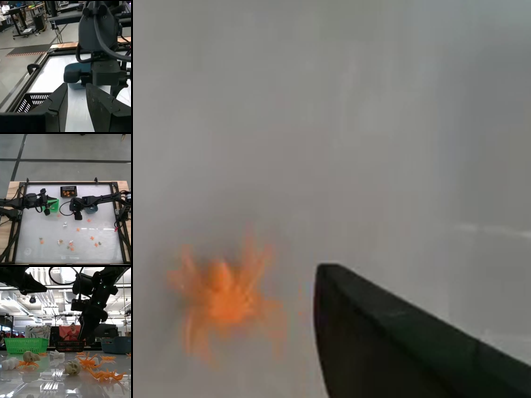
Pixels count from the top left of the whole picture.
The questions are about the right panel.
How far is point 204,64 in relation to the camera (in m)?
0.161

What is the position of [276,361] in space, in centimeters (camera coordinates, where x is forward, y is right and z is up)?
(16.0, -1.5, -4.2)

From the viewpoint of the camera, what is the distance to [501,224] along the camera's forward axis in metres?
0.184

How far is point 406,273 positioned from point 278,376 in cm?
4.4

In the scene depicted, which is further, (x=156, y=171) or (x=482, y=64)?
(x=482, y=64)

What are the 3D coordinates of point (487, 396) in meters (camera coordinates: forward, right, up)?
(0.070, 0.015, -0.021)

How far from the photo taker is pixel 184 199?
0.156 meters

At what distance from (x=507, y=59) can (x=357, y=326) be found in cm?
12.2

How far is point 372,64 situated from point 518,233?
61 mm

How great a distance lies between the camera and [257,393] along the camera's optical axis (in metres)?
0.158

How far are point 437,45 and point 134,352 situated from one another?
0.118 metres

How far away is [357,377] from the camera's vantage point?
93mm

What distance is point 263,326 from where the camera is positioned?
0.525 feet

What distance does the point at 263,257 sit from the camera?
6.36 inches

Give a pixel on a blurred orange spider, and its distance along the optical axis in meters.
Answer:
(222, 297), 0.157 meters

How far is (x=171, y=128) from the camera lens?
15.6 centimetres

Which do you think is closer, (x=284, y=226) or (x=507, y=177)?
(x=284, y=226)

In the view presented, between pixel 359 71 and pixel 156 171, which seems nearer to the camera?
pixel 156 171
